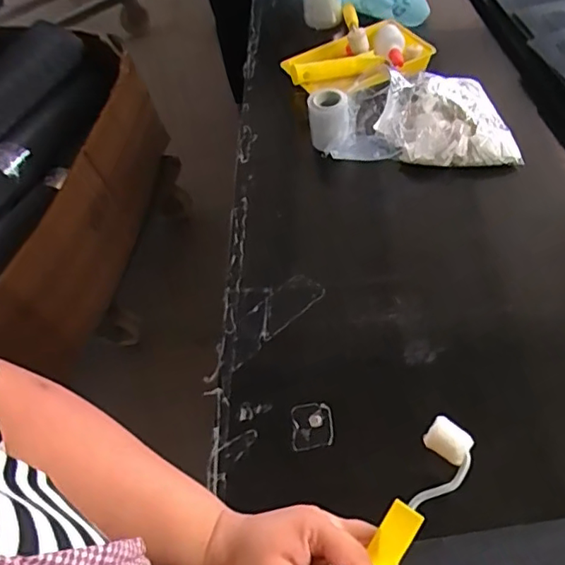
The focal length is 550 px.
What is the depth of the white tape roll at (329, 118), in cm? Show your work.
Opposite edges: (321, 89), (326, 155)
Actual span ~ 8.4 cm
Span in pixels = sqrt((326 - 321)**2 + (155 - 89)**2) = 66 px
Distance from the camera = focal length * actual span / span in pixels = 550 * 8.4 / 66 = 70.0 cm
